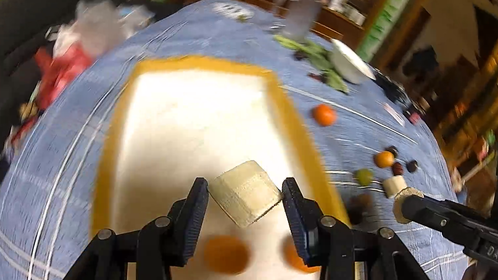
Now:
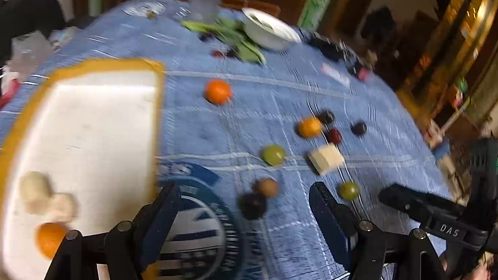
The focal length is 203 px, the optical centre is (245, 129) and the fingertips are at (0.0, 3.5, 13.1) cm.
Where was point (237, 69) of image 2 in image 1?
[330, 95]
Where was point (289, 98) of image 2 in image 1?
[368, 130]
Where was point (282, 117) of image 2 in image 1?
[365, 146]
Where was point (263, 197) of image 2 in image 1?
[364, 209]
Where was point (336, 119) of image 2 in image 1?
[398, 155]
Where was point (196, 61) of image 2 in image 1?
[297, 79]
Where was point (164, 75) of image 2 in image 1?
[279, 88]
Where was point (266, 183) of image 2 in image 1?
[361, 198]
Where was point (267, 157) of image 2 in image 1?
[360, 178]
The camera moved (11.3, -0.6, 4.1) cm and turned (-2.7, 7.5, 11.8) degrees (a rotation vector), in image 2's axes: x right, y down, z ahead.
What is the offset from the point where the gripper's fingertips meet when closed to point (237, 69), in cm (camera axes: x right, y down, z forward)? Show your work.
In image 1: (330, 95)
Lens distortion: too large to triangulate
Depth by eye ≈ 32.8 cm
Right of the camera ≈ -1.3 cm
Down from the camera ≈ -10.1 cm
Offset = (right, down, depth) - fingertips = (-1.3, -10.1, 32.8) - (0.0, 3.5, 13.1) = (-1.3, -13.6, 19.7) cm
Between the fingers? no
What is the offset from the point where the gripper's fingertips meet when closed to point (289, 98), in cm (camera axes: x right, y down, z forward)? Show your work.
In image 1: (368, 130)
Lens distortion: too large to triangulate
Depth by eye ≈ 32.9 cm
Right of the camera ≈ 7.3 cm
Down from the camera ≈ -5.1 cm
Offset = (right, down, depth) - fingertips = (7.3, -5.1, 32.9) - (0.0, 3.5, 13.1) = (7.3, -8.6, 19.8) cm
Between the fingers? no
